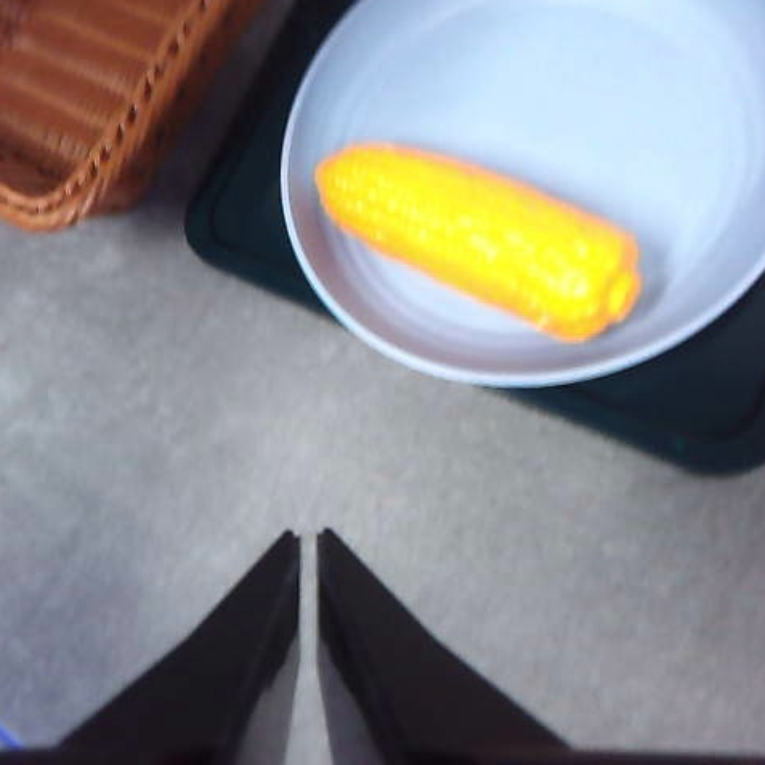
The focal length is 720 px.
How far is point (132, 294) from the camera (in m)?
0.359
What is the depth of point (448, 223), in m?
0.265
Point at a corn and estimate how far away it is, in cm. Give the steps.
Pixel: (477, 239)
Edges: (328, 159), (632, 305)
Apparent size = √((632 - 328)² + (305 - 159)²) = 337 px
Actual size ≈ 13.0 cm
Distance = focal length · actual size / apparent size = 720 · 13.0 / 337 = 27.8 cm
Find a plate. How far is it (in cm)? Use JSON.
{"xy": [549, 76], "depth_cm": 30.8}
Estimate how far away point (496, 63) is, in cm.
31.7
